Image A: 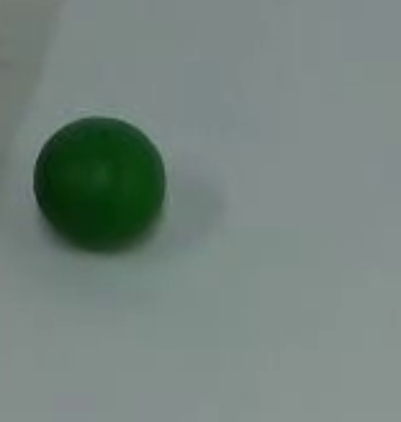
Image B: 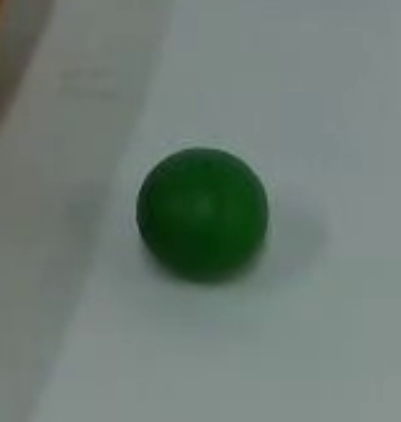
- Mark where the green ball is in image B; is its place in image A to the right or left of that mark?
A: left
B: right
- A: left
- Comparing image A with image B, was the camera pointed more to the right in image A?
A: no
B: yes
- B: yes
